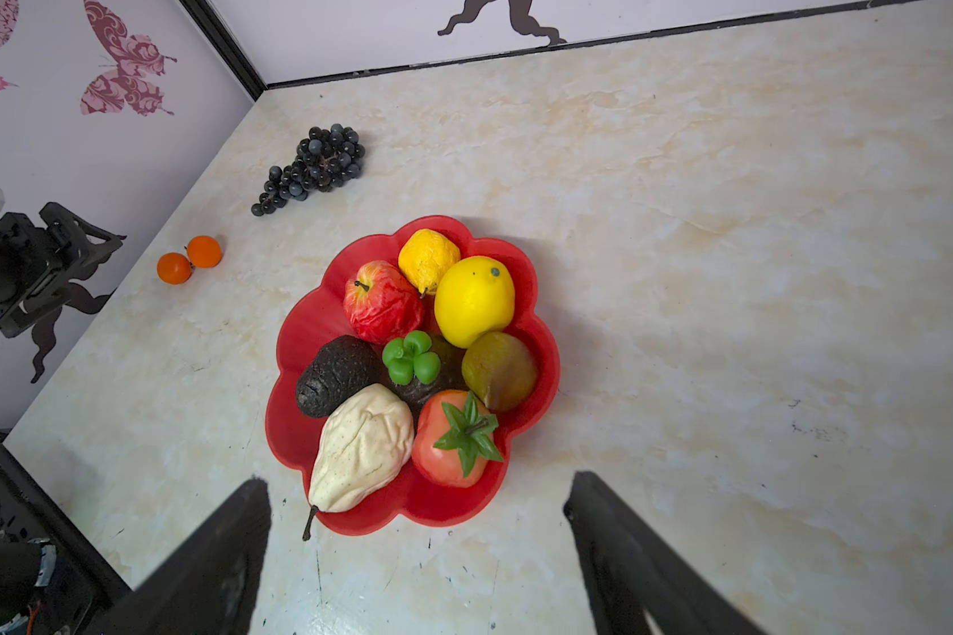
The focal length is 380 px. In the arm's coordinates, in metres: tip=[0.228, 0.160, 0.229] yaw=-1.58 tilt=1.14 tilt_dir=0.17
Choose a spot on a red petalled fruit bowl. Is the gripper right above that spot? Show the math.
Red petalled fruit bowl: pixel (439, 506)
Spot straight below the gripper: (538, 557)
Error right in the picture ≈ -0.054 m
Error up in the picture ≈ 0.026 m
Picture right, in the arm's axes = (cos(yaw), sin(yaw)) = (cos(-1.58), sin(-1.58)) = (-0.009, -1.000)
Picture up, in the arm's axes = (-sin(yaw), cos(yaw)) = (1.000, -0.009)
Move = error right * picture right + error up * picture up = -0.054 * (-0.009, -1.000) + 0.026 * (1.000, -0.009) = (0.026, 0.054) m
New position = tip + move = (0.228, 0.160) + (0.026, 0.054) = (0.254, 0.214) m
Distance to move = sqrt(0.026^2 + 0.054^2) = 0.060 m
Lined up (within 0.02 m)? 0.060 >= 0.02, so no
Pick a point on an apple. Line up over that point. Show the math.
Apple: pixel (382, 305)
Spot straight below the gripper: (538, 557)
Error right in the picture ≈ -0.093 m
Error up in the picture ≈ 0.165 m
Picture right, in the arm's axes = (cos(yaw), sin(yaw)) = (cos(-1.58), sin(-1.58)) = (-0.009, -1.000)
Picture up, in the arm's axes = (-sin(yaw), cos(yaw)) = (1.000, -0.009)
Move = error right * picture right + error up * picture up = -0.093 * (-0.009, -1.000) + 0.165 * (1.000, -0.009) = (0.166, 0.092) m
New position = tip + move = (0.228, 0.160) + (0.166, 0.092) = (0.394, 0.252) m
Distance to move = sqrt(0.166^2 + 0.092^2) = 0.190 m
Lined up already (within 0.02 m)? 0.190 >= 0.02, so no
